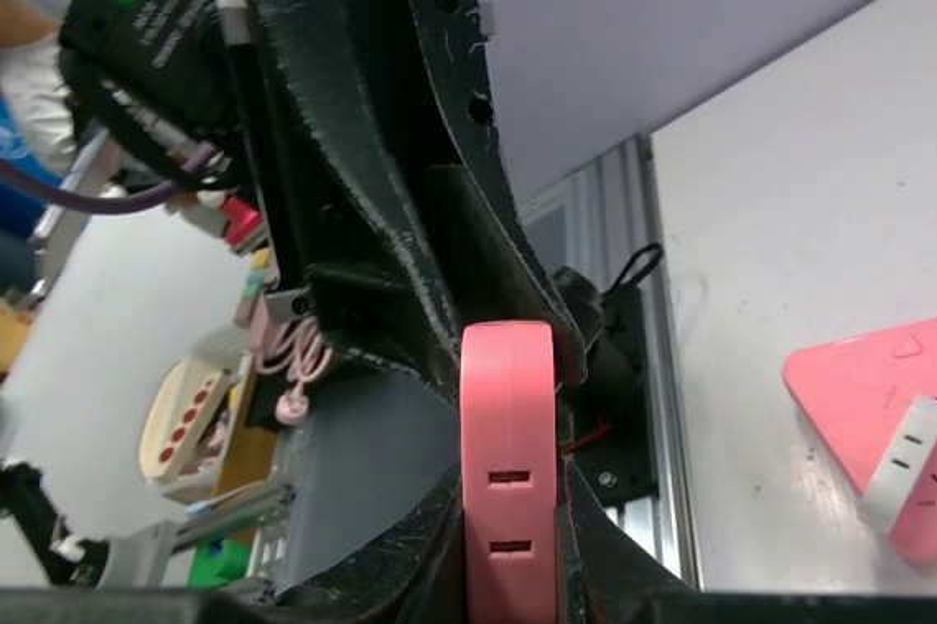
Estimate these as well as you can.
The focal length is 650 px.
> Give an estimate of the overall length of the white adapter seen at (x=904, y=455).
6.6 cm
> quick check: the pink plug seen at (x=508, y=476) or the white adapter seen at (x=904, y=455) closer to cam?
the pink plug
